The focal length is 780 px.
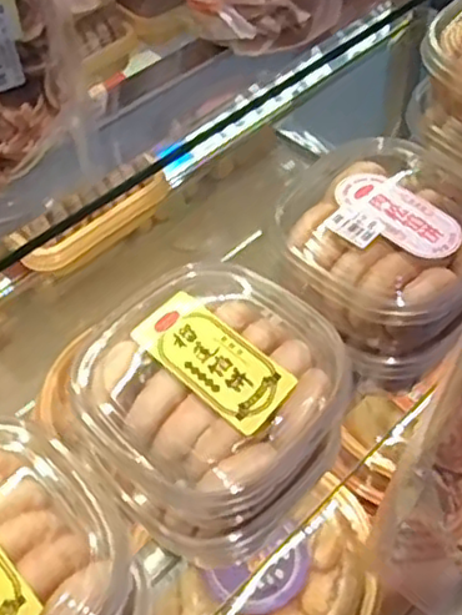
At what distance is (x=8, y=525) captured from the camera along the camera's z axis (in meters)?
0.474

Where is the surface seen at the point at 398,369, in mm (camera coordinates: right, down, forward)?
(134, 49, 623)

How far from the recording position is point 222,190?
4.574 feet

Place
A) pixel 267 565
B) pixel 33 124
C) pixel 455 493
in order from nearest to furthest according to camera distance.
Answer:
pixel 455 493 < pixel 33 124 < pixel 267 565

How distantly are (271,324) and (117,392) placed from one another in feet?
0.382

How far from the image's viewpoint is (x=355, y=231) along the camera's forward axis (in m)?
0.587

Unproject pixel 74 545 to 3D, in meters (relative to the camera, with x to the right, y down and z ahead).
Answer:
(-0.090, 0.136, 0.469)

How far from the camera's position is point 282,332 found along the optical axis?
55.6 cm

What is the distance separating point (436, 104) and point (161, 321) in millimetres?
327

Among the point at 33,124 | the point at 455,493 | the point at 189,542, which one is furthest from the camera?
the point at 189,542

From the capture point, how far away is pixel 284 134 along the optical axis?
145.7 cm

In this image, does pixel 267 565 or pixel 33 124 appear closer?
pixel 33 124

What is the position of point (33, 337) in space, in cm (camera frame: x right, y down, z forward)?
(-28.8, 4.1, 115.7)

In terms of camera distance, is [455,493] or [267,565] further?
[267,565]

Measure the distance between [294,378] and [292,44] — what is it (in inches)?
8.45

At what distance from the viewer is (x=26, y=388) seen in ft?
3.605

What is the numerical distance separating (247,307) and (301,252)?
0.208 feet

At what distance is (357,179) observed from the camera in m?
0.626

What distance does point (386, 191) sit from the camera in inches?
24.13

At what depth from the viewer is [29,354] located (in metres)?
1.144

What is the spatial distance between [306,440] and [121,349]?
0.449 feet

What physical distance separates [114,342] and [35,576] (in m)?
0.160
